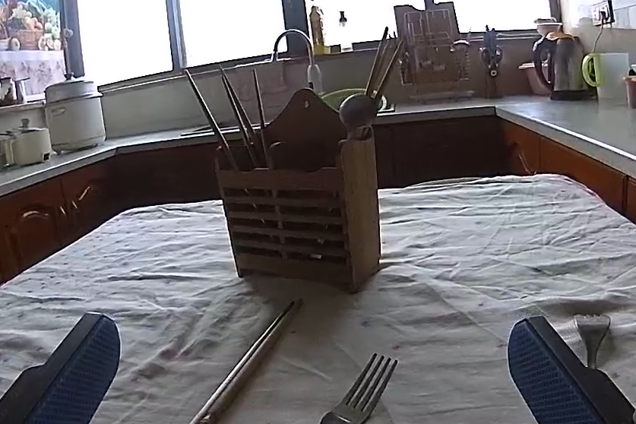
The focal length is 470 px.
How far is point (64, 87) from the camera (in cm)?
177.0
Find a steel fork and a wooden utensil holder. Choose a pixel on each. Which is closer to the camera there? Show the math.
Steel fork: pixel (366, 391), depth ≈ 27.2 cm
Wooden utensil holder: pixel (294, 223), depth ≈ 44.0 cm
Depths: 27.2 < 44.0
Answer: steel fork
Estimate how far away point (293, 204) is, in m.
0.430
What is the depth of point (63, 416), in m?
0.076
